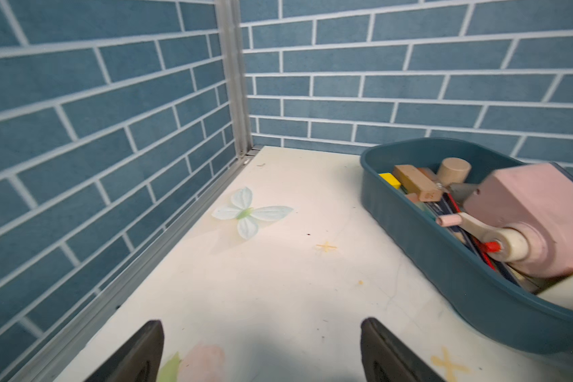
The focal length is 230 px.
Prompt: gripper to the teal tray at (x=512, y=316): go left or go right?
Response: Right.

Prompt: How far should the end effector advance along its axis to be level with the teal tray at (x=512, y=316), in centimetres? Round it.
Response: 4cm.

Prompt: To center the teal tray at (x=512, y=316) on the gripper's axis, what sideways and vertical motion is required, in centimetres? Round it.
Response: Right by 17cm; down by 5cm.

